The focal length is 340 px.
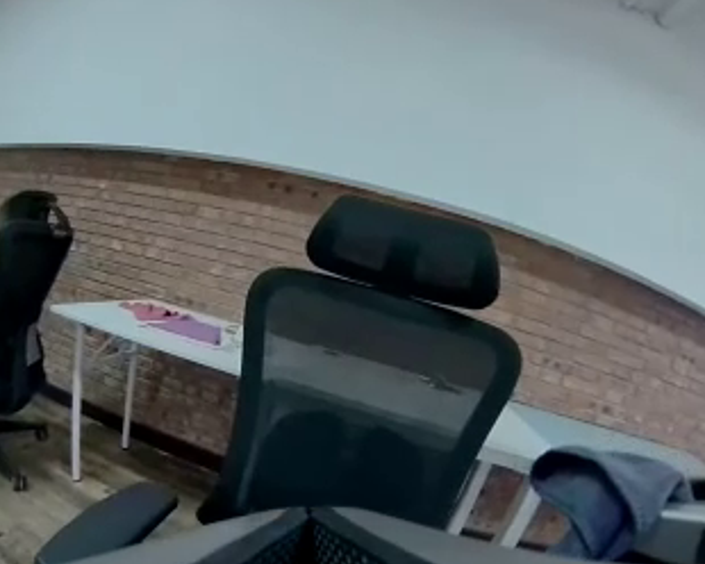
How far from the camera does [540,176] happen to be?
1246mm

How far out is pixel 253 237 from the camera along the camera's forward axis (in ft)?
4.61

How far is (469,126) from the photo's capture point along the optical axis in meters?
1.26

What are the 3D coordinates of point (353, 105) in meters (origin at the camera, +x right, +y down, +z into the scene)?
(0.017, -0.676, 1.278)

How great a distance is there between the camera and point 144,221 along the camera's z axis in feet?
4.66

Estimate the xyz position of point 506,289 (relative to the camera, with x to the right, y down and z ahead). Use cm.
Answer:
(62.2, 2.0, 136.4)

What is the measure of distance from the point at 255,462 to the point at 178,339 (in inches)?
20.99

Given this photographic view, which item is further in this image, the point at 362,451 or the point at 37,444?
the point at 37,444

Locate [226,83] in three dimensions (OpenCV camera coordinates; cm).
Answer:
(-49.3, -84.7, 129.9)

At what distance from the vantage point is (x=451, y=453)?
21.52 inches

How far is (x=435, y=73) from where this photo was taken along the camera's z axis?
1267mm

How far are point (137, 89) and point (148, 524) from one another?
5.636 ft

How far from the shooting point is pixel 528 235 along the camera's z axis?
1.27 metres

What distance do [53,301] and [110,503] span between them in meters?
1.69

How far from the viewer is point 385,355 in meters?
0.59

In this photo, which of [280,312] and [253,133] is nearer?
[280,312]

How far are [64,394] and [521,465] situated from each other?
2.11m

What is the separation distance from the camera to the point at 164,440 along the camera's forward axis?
1.37m

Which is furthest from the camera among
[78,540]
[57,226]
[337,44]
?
[337,44]

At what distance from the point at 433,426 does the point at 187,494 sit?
1.19 meters

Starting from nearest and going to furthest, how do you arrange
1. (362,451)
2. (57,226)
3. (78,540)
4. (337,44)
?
(78,540)
(362,451)
(57,226)
(337,44)

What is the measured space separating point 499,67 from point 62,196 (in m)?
2.13

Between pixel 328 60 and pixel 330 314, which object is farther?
pixel 328 60
